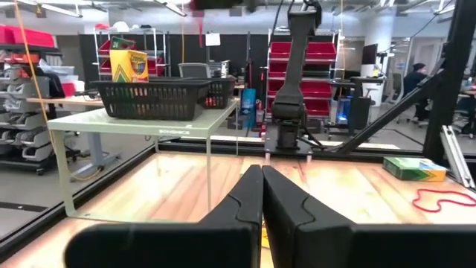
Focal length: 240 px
Width across the black basket at pixel (x=166, y=99), please. [cm] Leave out the unit. -> 5.4
How long is the black basket at pixel (x=166, y=99), as best you can tell, in cm? Leave out the unit. -> 15.0
What is the distance between the camera and the black basket at pixel (x=166, y=99), in cm? Leave out the unit. -> 33.7
Any idea how far the black basket at pixel (x=166, y=99) is from the yellow crayon box at pixel (x=129, y=67), in cm? Leave out the unit. -> 7.6
